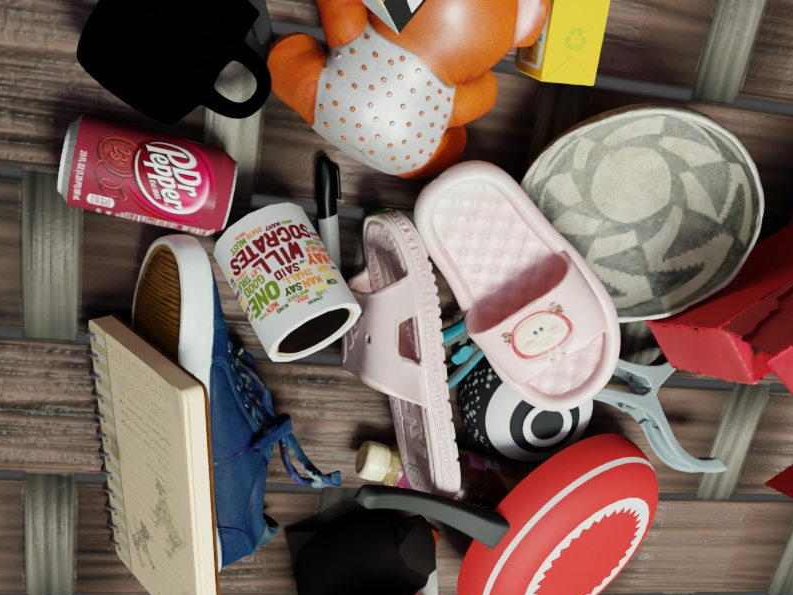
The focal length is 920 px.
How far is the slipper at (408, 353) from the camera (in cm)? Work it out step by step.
Edges: (379, 213), (412, 488)
True size parallel to the image plane ≈ 21.5 cm
Size in pixels = sqrt((412 - 379)^2 + (488 - 213)^2) = 277 px
Distance from the camera = focal length * true size / size in pixels = 920 * 21.5 / 277 = 71.4 cm
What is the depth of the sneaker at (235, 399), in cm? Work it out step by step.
Edges: (162, 235), (273, 537)
True size parallel to the image plane ≈ 25.4 cm
Size in pixels = sqrt((273 - 162)^2 + (537 - 235)^2) = 322 px
Distance from the camera = focal length * true size / size in pixels = 920 * 25.4 / 322 = 72.6 cm
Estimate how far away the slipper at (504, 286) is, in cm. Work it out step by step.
Edges: (434, 178), (595, 396)
True size parallel to the image plane ≈ 20.2 cm
Size in pixels = sqrt((595 - 434)^2 + (396 - 178)^2) = 271 px
Distance from the camera = focal length * true size / size in pixels = 920 * 20.2 / 271 = 68.6 cm
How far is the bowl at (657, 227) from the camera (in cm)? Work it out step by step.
Edges: (590, 118), (717, 292)
True size parallel to the image plane ≈ 16.5 cm
Size in pixels = sqrt((717 - 590)^2 + (292 - 118)^2) = 215 px
Distance from the camera = focal length * true size / size in pixels = 920 * 16.5 / 215 = 70.6 cm
